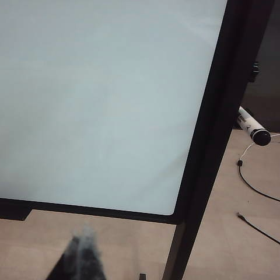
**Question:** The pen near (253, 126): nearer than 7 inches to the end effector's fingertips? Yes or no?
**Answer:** No.

